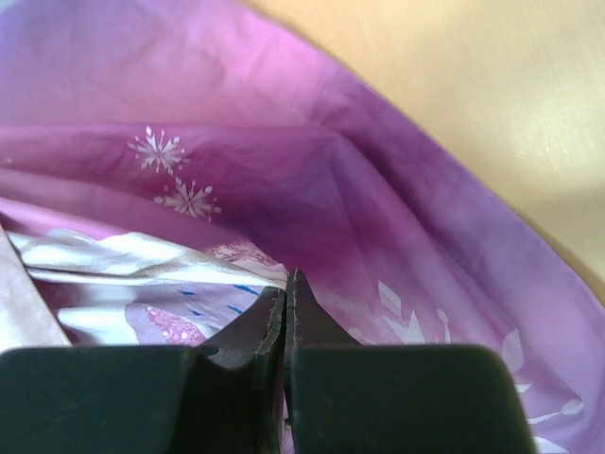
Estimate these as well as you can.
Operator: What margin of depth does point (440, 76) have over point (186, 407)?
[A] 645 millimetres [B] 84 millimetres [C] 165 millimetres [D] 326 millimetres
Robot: C
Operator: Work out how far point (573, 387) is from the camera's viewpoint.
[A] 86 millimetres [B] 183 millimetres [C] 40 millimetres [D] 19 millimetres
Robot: B
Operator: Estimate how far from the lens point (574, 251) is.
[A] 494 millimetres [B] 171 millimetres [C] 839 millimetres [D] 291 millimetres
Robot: B
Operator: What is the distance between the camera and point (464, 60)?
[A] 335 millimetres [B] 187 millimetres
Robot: B
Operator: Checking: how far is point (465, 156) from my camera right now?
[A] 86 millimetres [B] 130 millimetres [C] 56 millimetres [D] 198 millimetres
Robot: D
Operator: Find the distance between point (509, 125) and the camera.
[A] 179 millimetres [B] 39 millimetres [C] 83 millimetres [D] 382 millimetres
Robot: A
